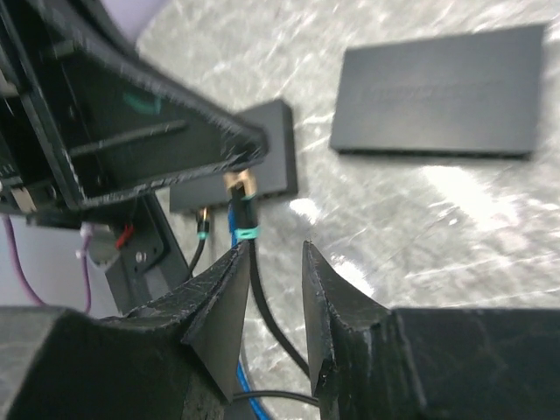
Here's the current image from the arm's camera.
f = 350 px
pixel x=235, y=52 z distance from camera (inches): 17.1
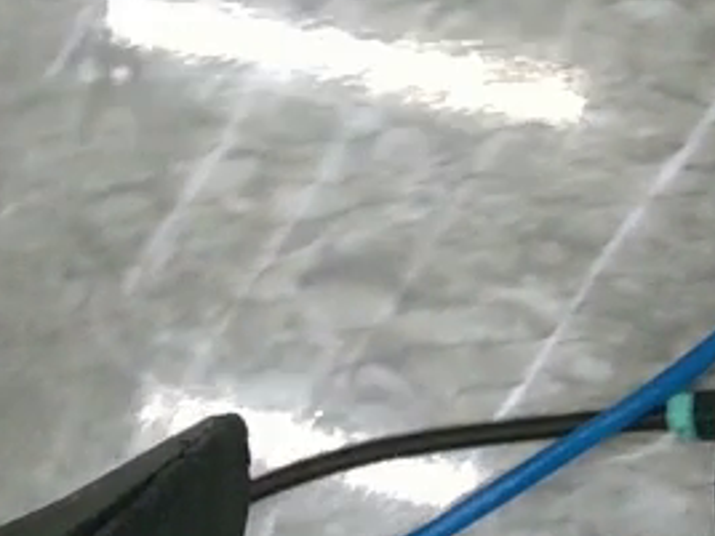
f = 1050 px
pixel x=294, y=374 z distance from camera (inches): 11.3
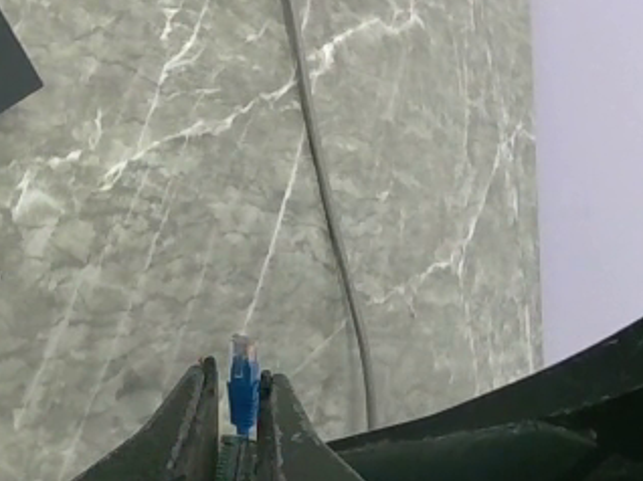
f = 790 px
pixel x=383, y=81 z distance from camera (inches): 22.5
